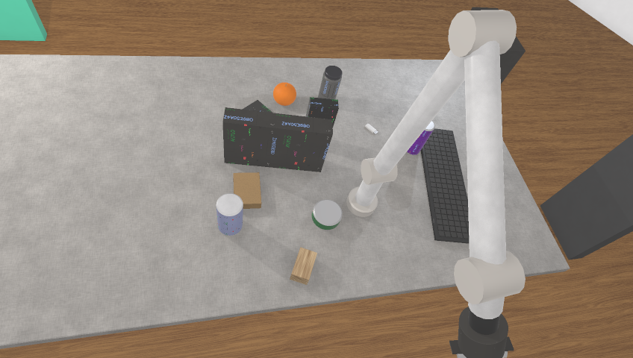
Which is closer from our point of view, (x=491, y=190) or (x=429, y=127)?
(x=491, y=190)

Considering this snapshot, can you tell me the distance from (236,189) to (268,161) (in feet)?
0.441

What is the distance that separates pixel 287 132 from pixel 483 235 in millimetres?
628

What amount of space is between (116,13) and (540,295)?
274.3cm

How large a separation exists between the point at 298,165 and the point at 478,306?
71.3 cm

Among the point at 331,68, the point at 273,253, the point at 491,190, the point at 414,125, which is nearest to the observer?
the point at 491,190

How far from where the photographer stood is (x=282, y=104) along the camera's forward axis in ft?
4.417

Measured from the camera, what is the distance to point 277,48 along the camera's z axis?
8.046 feet

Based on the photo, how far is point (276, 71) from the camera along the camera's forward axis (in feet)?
4.790

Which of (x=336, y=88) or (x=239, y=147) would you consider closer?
(x=239, y=147)

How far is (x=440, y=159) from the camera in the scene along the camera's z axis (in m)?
1.342

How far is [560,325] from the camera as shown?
69.83 inches

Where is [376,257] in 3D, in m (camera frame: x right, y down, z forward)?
(0.169, 0.221, 1.123)

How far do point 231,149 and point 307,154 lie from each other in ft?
0.722

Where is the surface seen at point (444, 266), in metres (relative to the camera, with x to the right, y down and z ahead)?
(0.366, 0.251, 1.144)

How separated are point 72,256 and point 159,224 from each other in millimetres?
211

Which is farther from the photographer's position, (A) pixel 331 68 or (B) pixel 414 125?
(A) pixel 331 68

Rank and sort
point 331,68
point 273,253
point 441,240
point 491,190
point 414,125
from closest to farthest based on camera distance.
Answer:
point 491,190
point 414,125
point 273,253
point 441,240
point 331,68

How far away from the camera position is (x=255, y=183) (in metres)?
1.154

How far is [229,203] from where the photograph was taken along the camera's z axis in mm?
1002

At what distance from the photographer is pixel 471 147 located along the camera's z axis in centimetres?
61.3

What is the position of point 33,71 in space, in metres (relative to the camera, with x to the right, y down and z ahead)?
(-0.900, -0.344, 1.275)

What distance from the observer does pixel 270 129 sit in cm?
107.6
